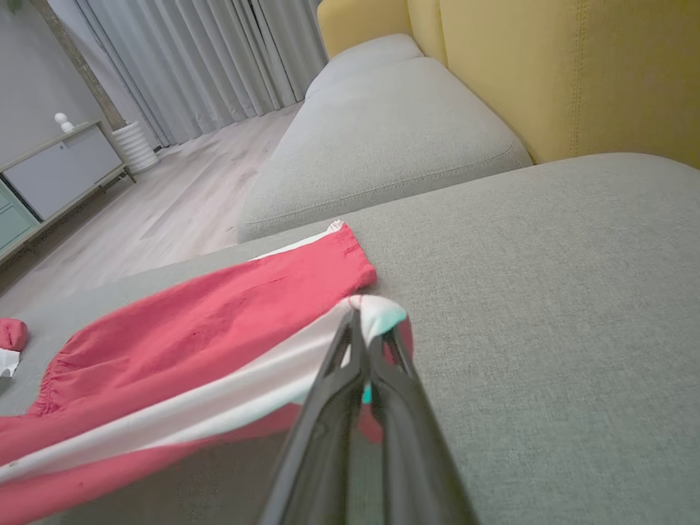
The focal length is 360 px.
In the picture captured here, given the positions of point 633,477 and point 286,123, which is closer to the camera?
point 633,477

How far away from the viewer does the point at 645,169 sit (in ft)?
1.259

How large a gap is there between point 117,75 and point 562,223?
433.4 cm

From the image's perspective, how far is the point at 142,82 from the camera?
3.565 metres

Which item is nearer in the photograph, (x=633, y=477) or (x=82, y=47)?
(x=633, y=477)

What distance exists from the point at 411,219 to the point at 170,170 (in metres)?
2.961

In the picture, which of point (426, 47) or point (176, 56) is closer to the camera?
point (426, 47)

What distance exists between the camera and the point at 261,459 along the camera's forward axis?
229 mm

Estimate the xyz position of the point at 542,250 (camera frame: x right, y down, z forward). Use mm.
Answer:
(166, -10, 306)

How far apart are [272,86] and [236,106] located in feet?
1.383

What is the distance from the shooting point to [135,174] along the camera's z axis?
10.561ft

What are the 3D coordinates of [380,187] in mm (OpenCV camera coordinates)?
(54, -128, 631)

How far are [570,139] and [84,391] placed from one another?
681 mm

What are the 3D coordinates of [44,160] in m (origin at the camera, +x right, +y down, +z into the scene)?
(-1.857, -0.622, 2.244)

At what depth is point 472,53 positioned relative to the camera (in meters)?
0.968

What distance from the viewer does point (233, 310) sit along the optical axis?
0.333 meters

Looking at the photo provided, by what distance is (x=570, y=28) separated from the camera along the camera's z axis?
0.474m

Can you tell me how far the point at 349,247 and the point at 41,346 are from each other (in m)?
0.407

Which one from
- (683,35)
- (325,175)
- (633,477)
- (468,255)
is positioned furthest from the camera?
(325,175)

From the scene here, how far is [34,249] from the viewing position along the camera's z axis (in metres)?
2.308

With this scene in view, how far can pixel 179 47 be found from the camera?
3403 mm

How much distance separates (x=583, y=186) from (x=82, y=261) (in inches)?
87.45

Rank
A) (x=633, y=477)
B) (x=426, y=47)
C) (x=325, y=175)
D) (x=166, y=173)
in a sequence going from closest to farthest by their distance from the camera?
(x=633, y=477)
(x=325, y=175)
(x=426, y=47)
(x=166, y=173)
